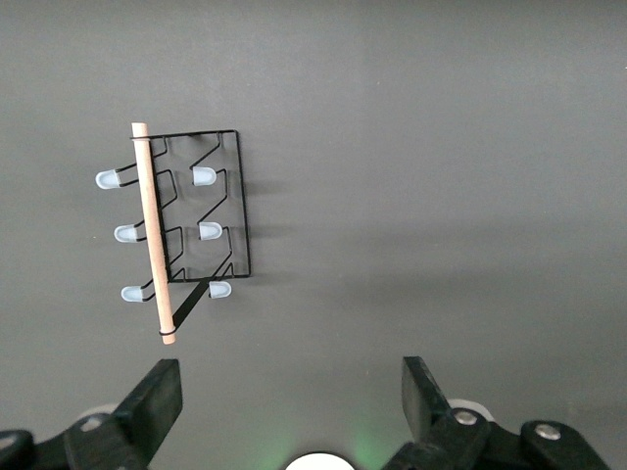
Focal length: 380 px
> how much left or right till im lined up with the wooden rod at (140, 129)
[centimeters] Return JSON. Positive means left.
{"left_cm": 16.8}
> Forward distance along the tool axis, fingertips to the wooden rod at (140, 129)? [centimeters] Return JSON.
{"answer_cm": 23.2}
